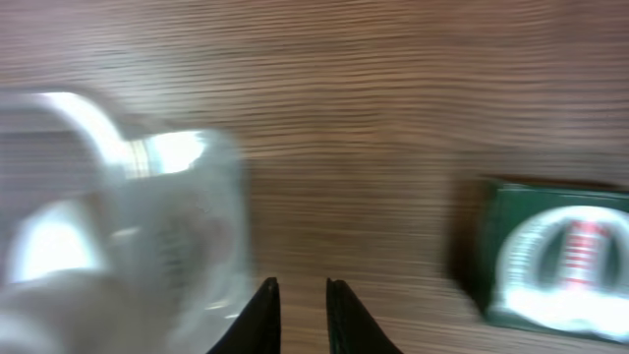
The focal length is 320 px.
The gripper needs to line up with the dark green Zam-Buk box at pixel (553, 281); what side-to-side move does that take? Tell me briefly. Just about 10.1 cm to the right.
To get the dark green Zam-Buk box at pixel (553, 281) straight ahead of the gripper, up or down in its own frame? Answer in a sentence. It's down.
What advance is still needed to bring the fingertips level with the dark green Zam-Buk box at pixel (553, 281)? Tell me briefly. 3.0 cm ahead.
